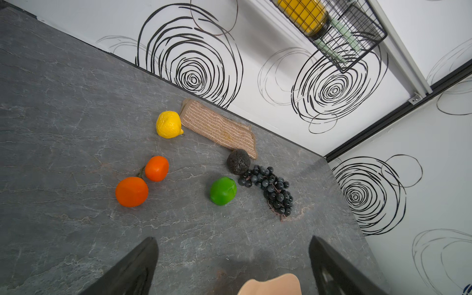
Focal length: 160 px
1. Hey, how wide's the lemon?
Maybe 0.050 m.
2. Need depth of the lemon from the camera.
Looks like 0.338 m.
